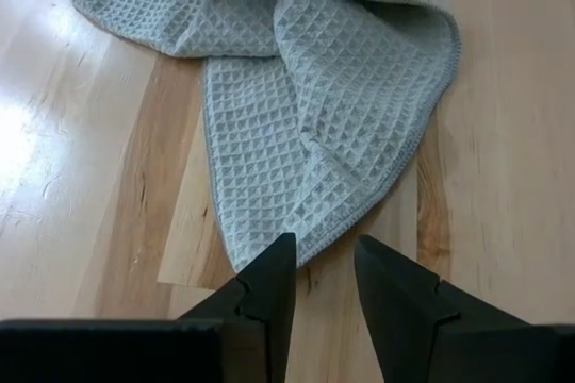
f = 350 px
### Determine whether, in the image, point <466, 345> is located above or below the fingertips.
below

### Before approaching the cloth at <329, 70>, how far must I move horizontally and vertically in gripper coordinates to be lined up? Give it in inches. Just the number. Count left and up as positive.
[-0.4, 2.2]

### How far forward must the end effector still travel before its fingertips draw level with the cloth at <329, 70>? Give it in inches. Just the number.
4.9

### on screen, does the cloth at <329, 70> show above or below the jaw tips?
above

